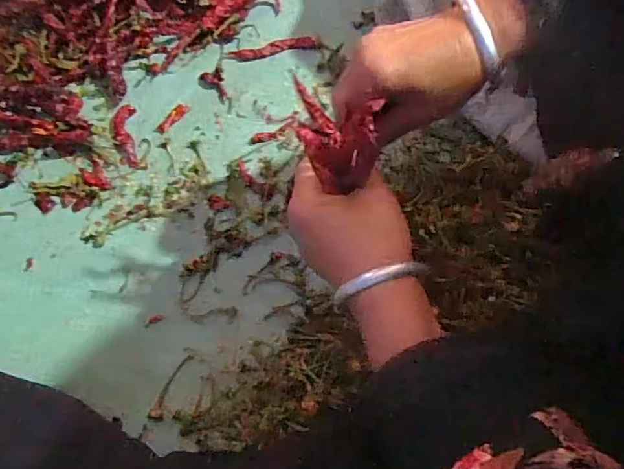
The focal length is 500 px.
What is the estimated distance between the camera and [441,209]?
1.402ft

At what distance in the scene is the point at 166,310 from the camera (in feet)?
1.459

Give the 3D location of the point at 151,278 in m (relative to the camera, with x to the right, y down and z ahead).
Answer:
(-0.146, 0.041, 0.454)

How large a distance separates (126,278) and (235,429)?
0.549 ft

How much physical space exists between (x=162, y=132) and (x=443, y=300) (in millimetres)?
321

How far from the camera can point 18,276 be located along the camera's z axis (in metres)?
0.463

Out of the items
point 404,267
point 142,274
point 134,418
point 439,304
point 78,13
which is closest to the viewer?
point 404,267

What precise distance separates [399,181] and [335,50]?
0.547 ft

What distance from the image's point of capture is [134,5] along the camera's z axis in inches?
21.14

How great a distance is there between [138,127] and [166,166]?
5.4cm

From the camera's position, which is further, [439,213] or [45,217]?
[45,217]

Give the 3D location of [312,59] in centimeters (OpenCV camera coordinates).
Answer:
(0.1, -18.6, 52.6)

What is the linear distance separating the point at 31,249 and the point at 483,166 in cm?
42.7

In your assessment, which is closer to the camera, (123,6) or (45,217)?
(45,217)

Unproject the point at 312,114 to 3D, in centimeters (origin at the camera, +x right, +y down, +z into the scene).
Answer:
(0.0, -7.1, 29.4)

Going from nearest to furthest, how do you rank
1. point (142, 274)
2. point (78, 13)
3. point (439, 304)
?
point (439, 304)
point (142, 274)
point (78, 13)

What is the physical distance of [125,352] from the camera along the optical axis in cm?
43.6

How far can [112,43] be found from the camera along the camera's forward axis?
1.717 feet

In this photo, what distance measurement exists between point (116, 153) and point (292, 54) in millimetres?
210

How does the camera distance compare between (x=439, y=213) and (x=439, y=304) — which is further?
(x=439, y=213)

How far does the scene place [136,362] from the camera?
432 mm

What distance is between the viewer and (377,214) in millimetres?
288

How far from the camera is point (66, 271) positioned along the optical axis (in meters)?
0.463
